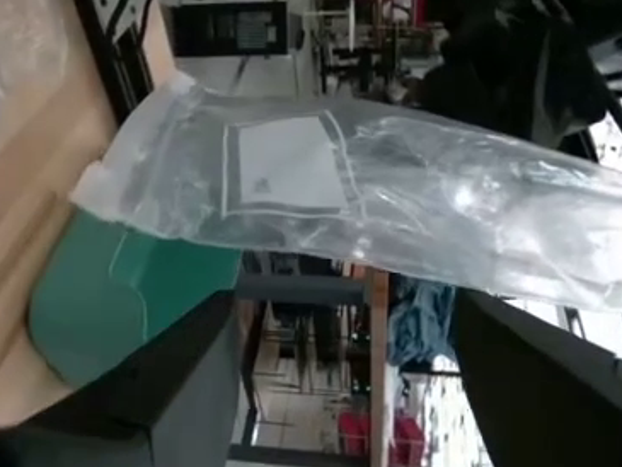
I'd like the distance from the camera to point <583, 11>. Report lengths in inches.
10.3 in.
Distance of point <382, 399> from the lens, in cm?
189.1 cm.
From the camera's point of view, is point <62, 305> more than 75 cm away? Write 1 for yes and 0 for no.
0
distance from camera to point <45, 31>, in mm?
458 mm.
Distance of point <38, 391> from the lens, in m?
0.485 m.
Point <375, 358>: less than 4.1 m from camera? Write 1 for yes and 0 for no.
1
